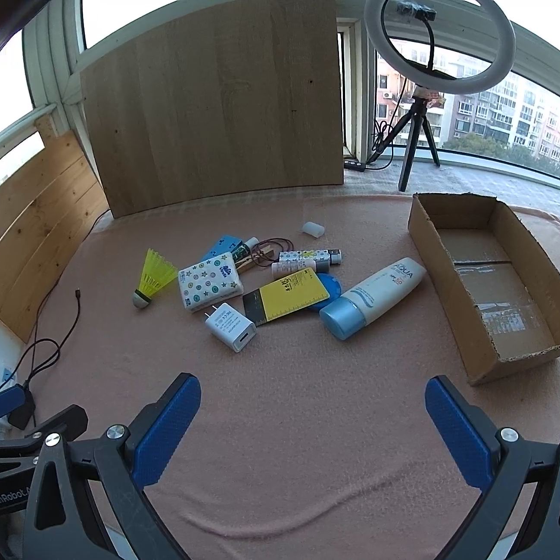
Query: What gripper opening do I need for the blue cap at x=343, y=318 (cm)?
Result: I'd estimate 3.7 centimetres.
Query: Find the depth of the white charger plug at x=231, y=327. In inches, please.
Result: 10.7 inches from the camera.
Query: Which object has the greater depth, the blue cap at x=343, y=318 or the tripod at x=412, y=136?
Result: the tripod
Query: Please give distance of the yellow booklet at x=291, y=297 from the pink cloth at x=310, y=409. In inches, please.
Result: Approximately 5.0 inches.
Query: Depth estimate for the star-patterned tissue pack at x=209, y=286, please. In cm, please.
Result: Around 30.2 centimetres.
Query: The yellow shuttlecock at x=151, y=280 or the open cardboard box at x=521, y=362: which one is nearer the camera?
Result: The open cardboard box, it seems.
